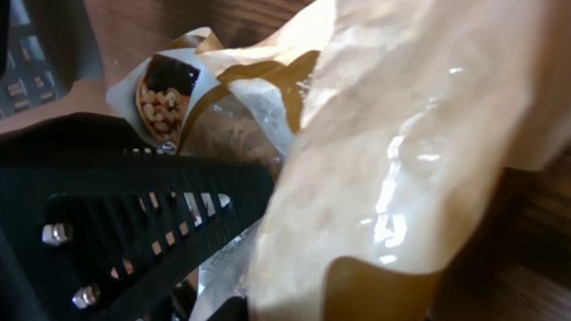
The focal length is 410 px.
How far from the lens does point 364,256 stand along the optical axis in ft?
0.225

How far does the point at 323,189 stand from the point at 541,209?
1.83 inches

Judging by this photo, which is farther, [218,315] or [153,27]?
[153,27]

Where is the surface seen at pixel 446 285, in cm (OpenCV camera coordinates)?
(4.6, 3.6, 11.1)

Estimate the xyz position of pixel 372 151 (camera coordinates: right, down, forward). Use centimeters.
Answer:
(1.6, -0.2, 7.2)

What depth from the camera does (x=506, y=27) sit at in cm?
6.8

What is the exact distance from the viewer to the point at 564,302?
0.271ft

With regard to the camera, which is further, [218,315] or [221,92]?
[221,92]

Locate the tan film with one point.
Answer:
(430, 134)

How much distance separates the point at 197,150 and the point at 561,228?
0.389ft

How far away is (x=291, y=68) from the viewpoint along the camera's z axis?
0.115 m

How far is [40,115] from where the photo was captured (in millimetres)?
412

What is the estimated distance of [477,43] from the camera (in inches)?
2.74

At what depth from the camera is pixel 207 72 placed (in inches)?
5.45

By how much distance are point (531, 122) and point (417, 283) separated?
0.123 feet

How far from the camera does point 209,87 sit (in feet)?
0.459

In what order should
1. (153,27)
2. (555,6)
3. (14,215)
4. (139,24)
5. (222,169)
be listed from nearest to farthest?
(555,6), (14,215), (222,169), (153,27), (139,24)

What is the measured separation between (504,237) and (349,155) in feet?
0.151
